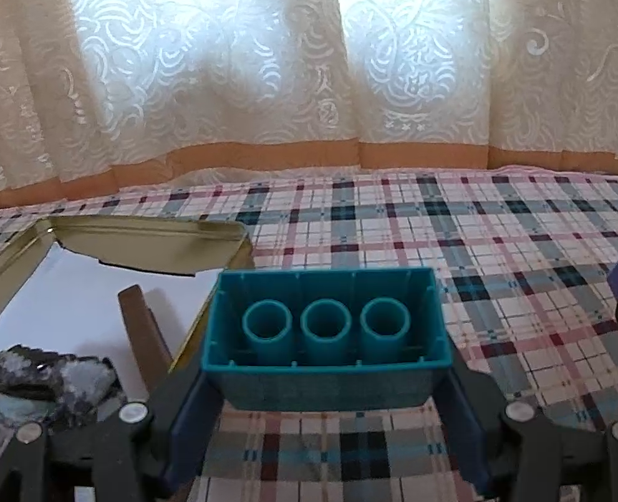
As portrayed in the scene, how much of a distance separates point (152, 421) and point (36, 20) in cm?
42.2

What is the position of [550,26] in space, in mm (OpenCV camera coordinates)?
(247, -231, 284)

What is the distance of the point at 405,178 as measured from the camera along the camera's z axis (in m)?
0.374

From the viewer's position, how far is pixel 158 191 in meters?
0.394

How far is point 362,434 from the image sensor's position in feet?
0.527

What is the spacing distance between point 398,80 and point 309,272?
0.302 meters

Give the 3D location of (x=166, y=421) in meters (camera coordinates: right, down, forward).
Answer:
(-0.032, 0.038, 0.074)

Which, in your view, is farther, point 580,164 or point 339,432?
point 580,164

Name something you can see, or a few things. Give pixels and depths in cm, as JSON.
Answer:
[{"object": "gold metal tin", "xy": [163, 244], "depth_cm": 25.0}, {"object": "teal building brick", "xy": [328, 341], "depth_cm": 9.3}]

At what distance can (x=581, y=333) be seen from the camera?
18.9 centimetres

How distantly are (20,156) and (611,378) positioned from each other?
619 mm

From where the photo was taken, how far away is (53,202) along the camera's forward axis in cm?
40.7

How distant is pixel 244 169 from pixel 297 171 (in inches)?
2.32

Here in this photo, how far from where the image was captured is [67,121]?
0.353 meters

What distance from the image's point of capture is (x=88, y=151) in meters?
0.377

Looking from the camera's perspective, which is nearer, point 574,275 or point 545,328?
point 545,328

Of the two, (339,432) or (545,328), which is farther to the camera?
(545,328)

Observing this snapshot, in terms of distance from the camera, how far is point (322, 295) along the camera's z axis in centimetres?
10.7
